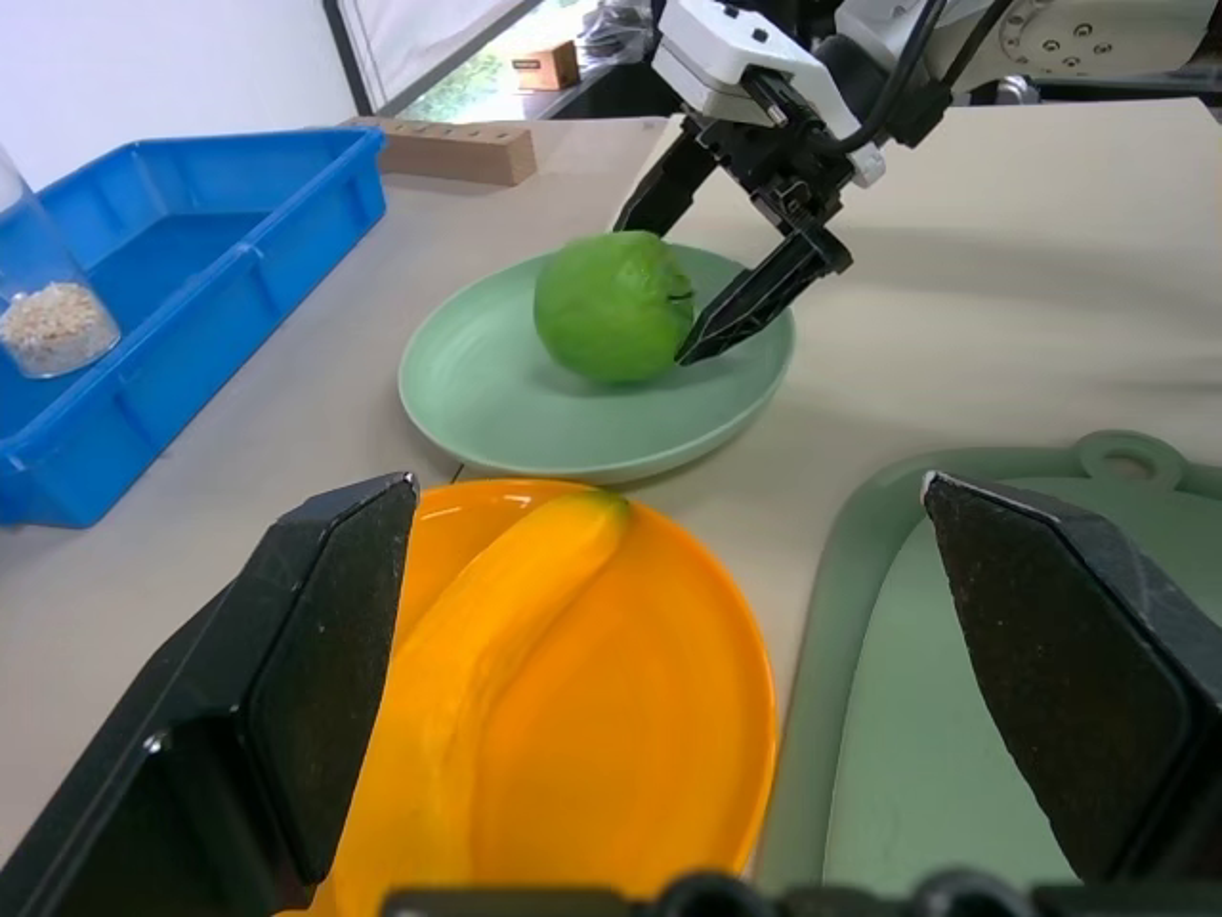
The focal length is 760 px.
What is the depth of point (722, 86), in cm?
26.0
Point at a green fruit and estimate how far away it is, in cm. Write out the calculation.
Position in the image: (613, 295)
Edge pixels: (534, 313), (692, 302)
Size in pixels = sqrt((692 - 534)^2 + (313 - 302)^2) = 158 px
Real size: about 7.1 cm
Distance from the camera = focal length * real size / size in pixels = 760 * 7.1 / 158 = 34.2 cm
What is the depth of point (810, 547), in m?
0.289
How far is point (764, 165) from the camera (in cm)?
30.2
